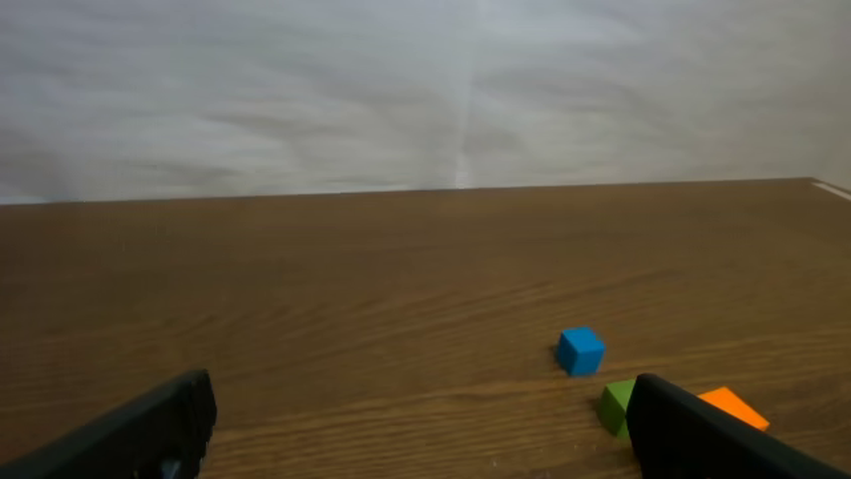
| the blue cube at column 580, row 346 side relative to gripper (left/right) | right |
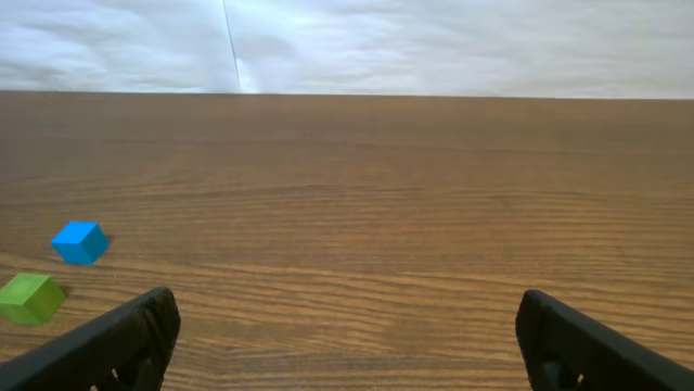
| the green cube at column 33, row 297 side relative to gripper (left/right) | left |
